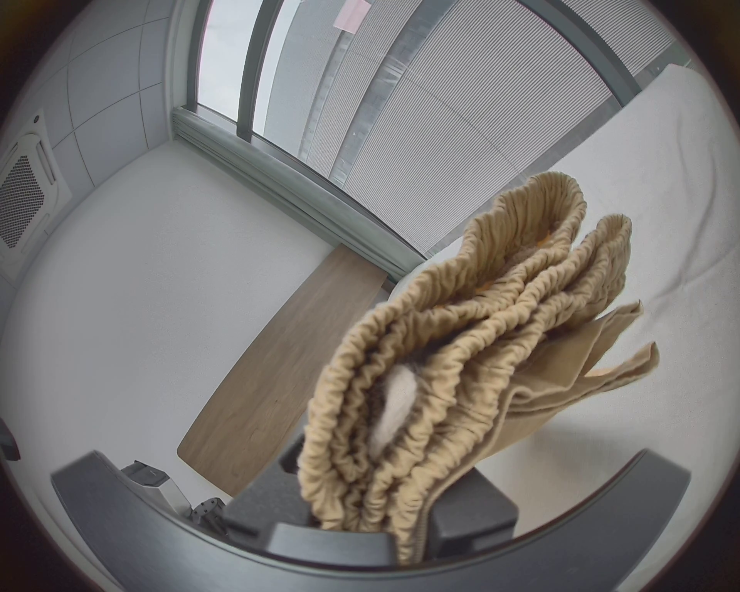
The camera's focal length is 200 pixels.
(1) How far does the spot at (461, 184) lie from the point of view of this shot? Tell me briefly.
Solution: Roughly 32.0 inches from the viewpoint.
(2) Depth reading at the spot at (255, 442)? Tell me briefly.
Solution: It's roughly 27.1 inches from the lens.
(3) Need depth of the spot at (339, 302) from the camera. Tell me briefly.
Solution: 44.5 inches.
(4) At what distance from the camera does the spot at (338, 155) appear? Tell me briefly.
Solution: Maybe 39.7 inches.
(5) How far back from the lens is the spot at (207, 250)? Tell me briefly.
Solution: Its depth is about 37.5 inches.
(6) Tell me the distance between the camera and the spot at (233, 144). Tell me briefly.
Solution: It's 38.2 inches away.
